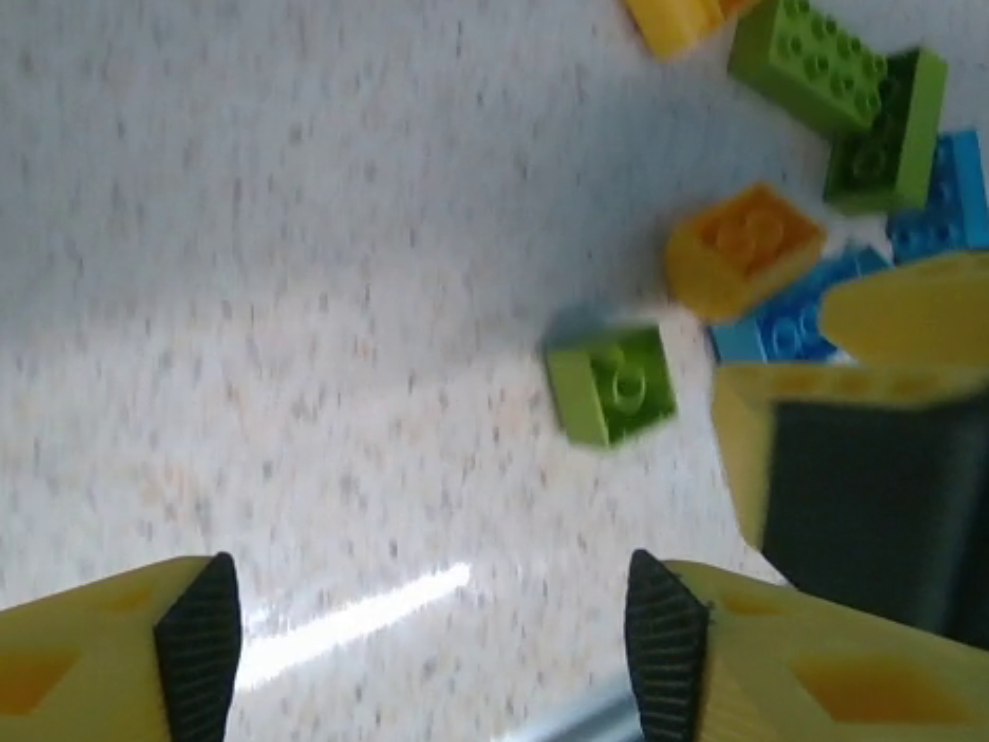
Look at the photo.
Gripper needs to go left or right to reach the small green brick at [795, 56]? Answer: right
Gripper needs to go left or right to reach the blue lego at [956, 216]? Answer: right
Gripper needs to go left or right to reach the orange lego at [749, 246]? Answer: right
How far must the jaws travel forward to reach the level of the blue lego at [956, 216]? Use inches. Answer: 9.7 in
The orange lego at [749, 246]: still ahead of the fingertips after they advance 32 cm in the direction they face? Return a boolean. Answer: false
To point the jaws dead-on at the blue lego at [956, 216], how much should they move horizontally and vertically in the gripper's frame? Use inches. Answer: right: 8.3 in, down: 1.9 in
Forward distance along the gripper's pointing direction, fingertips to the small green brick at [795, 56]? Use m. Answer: 0.239 m
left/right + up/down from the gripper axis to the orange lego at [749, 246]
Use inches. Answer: right: 4.1 in, down: 1.4 in
